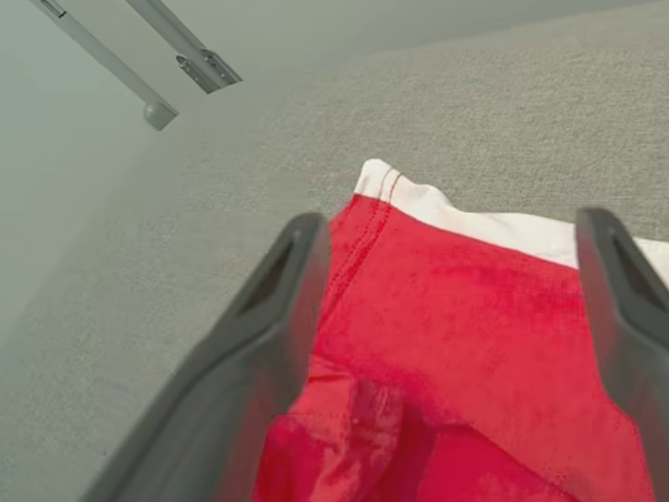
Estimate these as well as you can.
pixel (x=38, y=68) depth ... 40.1 inches
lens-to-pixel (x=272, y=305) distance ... 3.7 inches
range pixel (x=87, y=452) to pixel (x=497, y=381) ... 11.7 inches
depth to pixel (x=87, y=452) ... 16.3 inches
